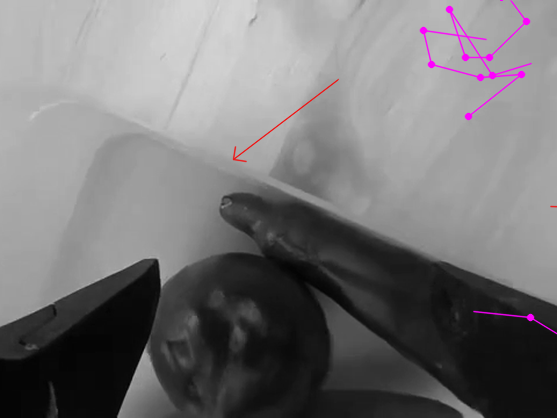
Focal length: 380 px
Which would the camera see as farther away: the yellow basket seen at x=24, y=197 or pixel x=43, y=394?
It's the yellow basket seen at x=24, y=197.
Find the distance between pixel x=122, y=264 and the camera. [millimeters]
Depth: 165 millimetres.
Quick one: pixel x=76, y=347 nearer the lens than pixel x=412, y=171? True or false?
true
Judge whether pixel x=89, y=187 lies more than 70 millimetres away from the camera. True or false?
true
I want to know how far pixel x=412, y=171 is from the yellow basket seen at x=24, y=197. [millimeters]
roughly 171 millimetres
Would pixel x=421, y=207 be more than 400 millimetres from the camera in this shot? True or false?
false
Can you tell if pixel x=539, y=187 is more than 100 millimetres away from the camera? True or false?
true
